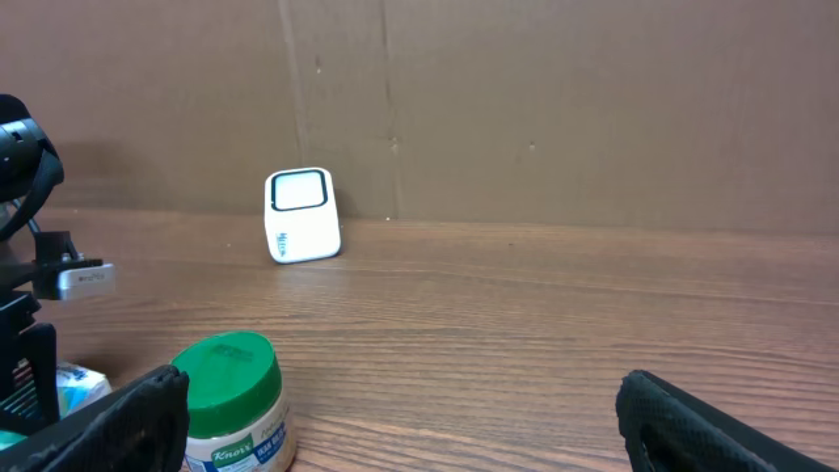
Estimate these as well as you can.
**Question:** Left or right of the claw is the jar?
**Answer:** left

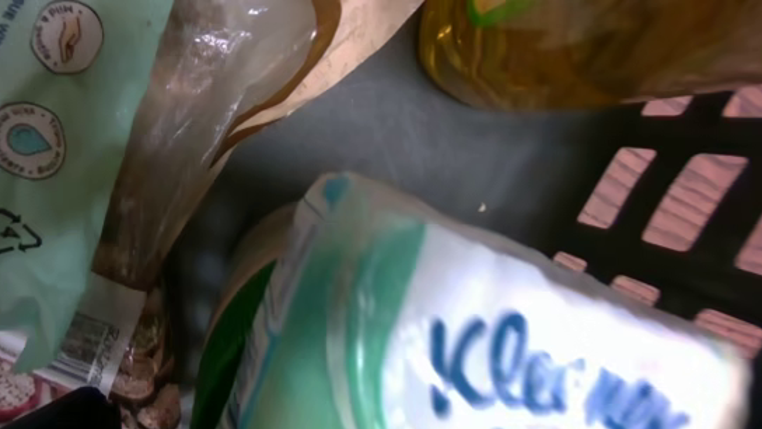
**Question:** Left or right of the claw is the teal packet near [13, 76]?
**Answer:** left

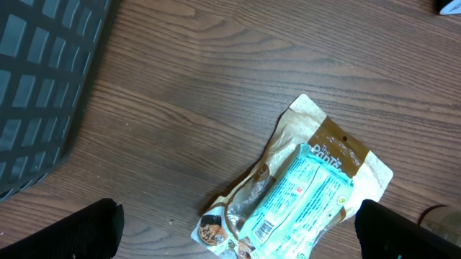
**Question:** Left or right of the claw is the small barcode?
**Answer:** right

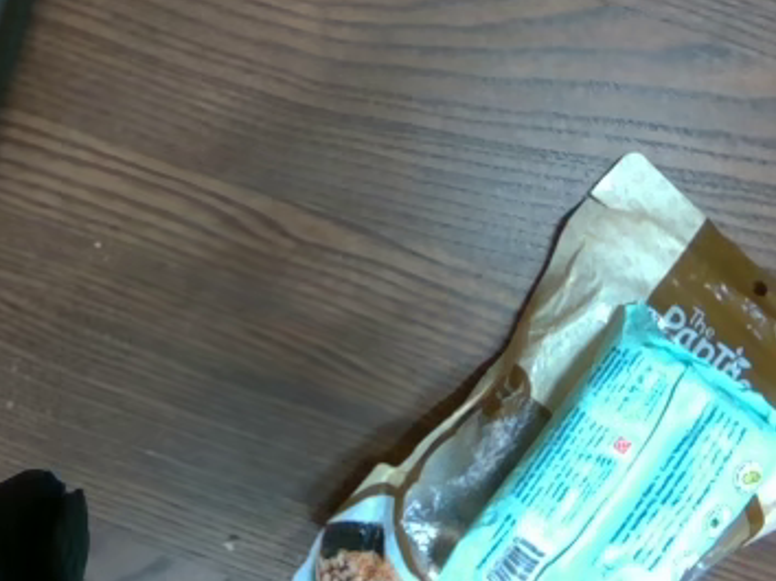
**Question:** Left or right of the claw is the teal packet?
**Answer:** right

